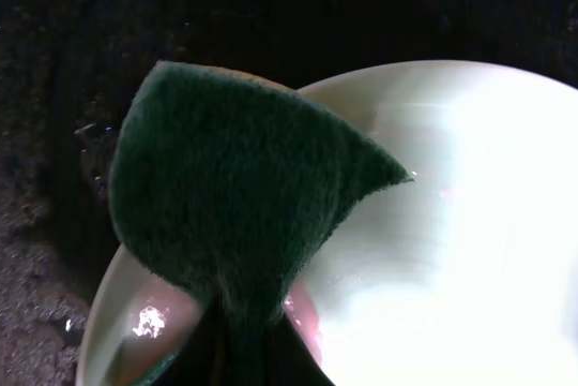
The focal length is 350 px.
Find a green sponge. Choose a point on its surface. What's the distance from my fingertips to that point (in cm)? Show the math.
Where the fingertips would meet: at (241, 316), depth ≈ 9.5 cm
Green sponge: at (232, 204), depth ≈ 8.0 cm
Ahead = object depth − fingertip depth = 8.0 − 9.5 = -1.5 cm
Right of the fingertips ≈ -0.2 cm
Down from the fingertips ≈ -3.1 cm
Total distance = √(ahead² + right² + down²) = √((-1.5)² + (-0.2)² + (-3.1)²) = 3.4 cm
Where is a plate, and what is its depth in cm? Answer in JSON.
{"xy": [456, 214], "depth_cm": 10.5}
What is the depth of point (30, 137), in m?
0.092
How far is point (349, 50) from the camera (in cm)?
9.7
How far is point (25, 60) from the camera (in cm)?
8.9
